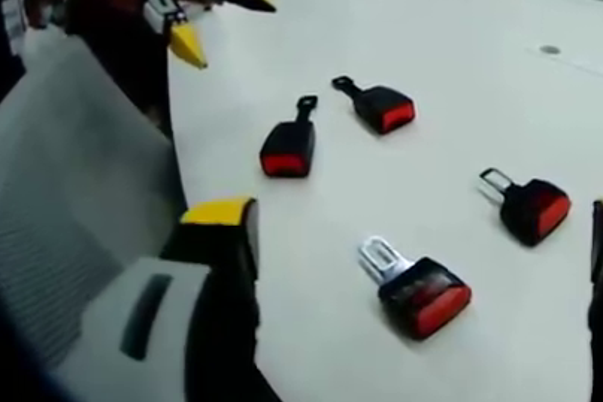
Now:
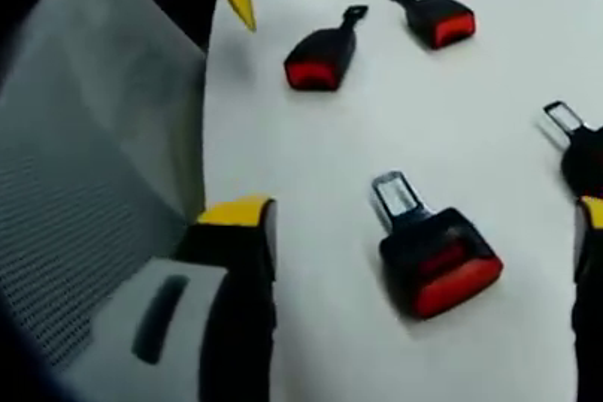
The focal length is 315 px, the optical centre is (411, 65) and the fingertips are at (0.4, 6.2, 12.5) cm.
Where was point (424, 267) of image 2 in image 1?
[415, 300]
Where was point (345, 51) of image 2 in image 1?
[308, 141]
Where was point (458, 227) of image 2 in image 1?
[433, 269]
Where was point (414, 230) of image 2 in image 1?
[400, 277]
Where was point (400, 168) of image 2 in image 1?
[378, 236]
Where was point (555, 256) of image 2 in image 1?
[508, 281]
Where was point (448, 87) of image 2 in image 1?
[398, 167]
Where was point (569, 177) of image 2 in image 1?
[507, 224]
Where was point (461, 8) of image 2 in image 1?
[402, 97]
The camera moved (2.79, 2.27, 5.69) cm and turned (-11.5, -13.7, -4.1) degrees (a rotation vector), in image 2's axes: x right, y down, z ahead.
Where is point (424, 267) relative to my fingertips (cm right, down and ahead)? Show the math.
In image 1: (415, 300)
Lens distortion: too large to triangulate
Estimated depth: about 11.8 cm
Right of the camera: about 0.6 cm
Down from the camera: about 8.9 cm
From the fingertips = (right, down, depth) - fingertips = (0.6, 8.9, 11.8) - (0.4, 6.2, 12.5) = (0.2, 2.7, -0.7) cm
If I closed now, would that point be between the fingertips? no
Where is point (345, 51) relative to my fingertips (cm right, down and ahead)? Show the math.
In image 1: (308, 141)
Lens distortion: too large to triangulate
Estimated depth: about 27.8 cm
Right of the camera = (x - centre x) * depth / focal length = (345 - 411) * 27.8 / 315 = -5.8 cm
Down from the camera = (y - centre y) * depth / focal length = (51 - 65) * 27.8 / 315 = -1.2 cm
From the fingertips = (right, down, depth) - fingertips = (-5.8, -1.2, 27.8) - (0.4, 6.2, 12.5) = (-6.2, -7.4, 15.3) cm
If I closed now, would that point be between the fingertips? no
